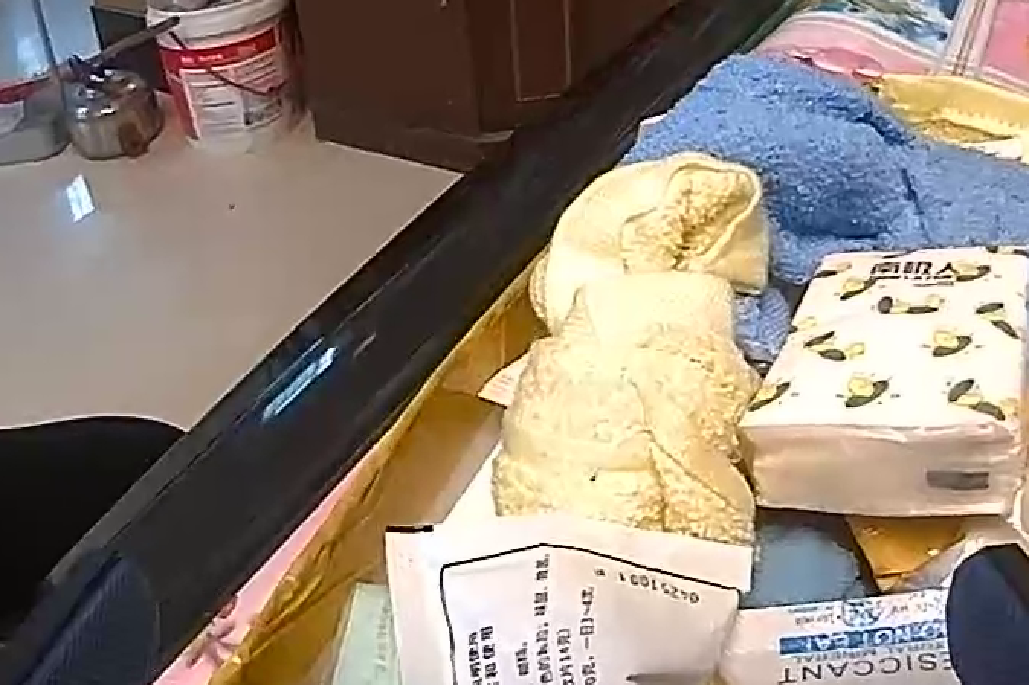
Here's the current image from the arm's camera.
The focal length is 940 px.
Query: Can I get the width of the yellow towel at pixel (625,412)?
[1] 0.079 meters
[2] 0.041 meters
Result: 2
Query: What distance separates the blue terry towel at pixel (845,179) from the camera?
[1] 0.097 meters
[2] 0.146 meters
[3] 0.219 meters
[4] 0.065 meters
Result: 3
